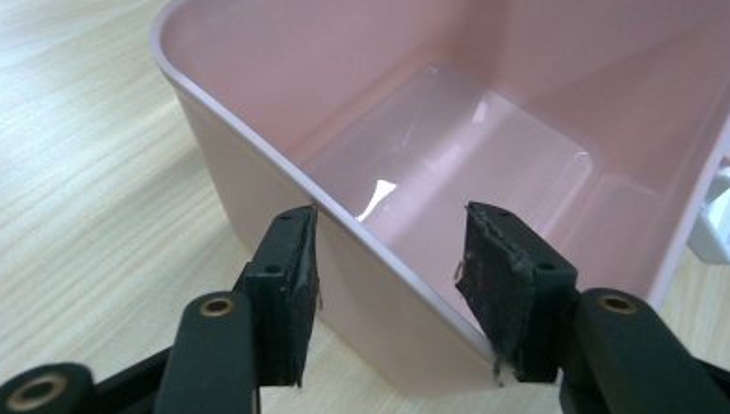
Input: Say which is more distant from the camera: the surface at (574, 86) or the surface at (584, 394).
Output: the surface at (574, 86)
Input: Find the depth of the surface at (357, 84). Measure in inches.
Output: 10.0 inches
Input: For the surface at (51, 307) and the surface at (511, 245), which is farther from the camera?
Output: the surface at (51, 307)
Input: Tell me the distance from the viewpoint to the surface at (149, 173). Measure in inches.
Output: 9.5 inches
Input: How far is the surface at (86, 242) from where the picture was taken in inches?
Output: 8.5 inches
